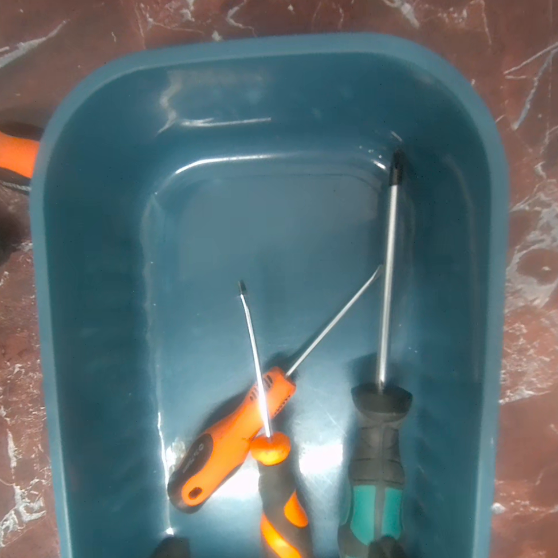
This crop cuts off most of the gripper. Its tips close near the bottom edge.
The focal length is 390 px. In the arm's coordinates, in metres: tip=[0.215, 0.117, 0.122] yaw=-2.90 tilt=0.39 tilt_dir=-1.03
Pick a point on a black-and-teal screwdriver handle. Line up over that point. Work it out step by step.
Black-and-teal screwdriver handle: at (374, 475)
Where the gripper would land: (303, 418)
Gap right in the picture ≈ 0.034 m
Gap up in the picture ≈ -0.016 m
Picture right, in the arm's axes = (cos(yaw), sin(yaw)) = (cos(-2.90), sin(-2.90)) = (-0.971, -0.239)
Picture up, in the arm's axes = (-sin(yaw), cos(yaw)) = (0.239, -0.971)
Move = gap right × picture right + gap up × picture up = 0.034 × (-0.971, -0.239) + (-0.016) × (0.239, -0.971) = (-0.037, 0.007) m
Target = tip + move = (0.215, 0.117) + (-0.037, 0.007) = (0.178, 0.124) m
Length of the move = √((-0.037)² + 0.007²) = 0.038 m
Lined up already (within 0.02 m)? 0.038 ≥ 0.02, so no
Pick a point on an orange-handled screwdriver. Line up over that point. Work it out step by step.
Orange-handled screwdriver: at (287, 535)
Where the gripper would land: (303, 418)
Gap right in the picture ≈ -0.006 m
Gap up in the picture ≈ -0.049 m
Picture right, in the arm's axes = (cos(yaw), sin(yaw)) = (cos(-2.90), sin(-2.90)) = (-0.971, -0.239)
Picture up, in the arm's axes = (-sin(yaw), cos(yaw)) = (0.239, -0.971)
Move = gap right × picture right + gap up × picture up = -0.006 × (-0.971, -0.239) + (-0.049) × (0.239, -0.971) = (-0.006, 0.049) m
Target = tip + move = (0.215, 0.117) + (-0.006, 0.049) = (0.209, 0.166) m
Length of the move = √((-0.006)² + 0.049²) = 0.049 m
Lined up already (within 0.02 m)? 0.049 ≥ 0.02, so no
